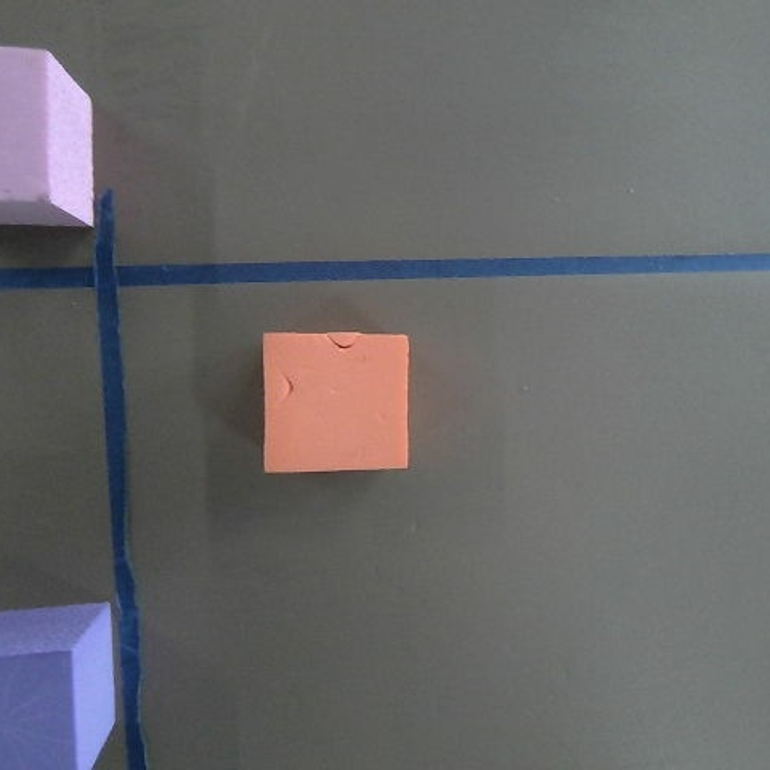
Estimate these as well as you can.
Is the orange block located at [336, 384] thinner than 10 centimeters in width? Return a boolean.
Answer:
true
Left or right: which way does the orange block located at [336, 384] travel to reach the pink block located at [36, 113] in this shot?
Answer:
left
Against the pink block located at [36, 113], is the orange block located at [336, 384] down or up in the picture?
Answer:
down
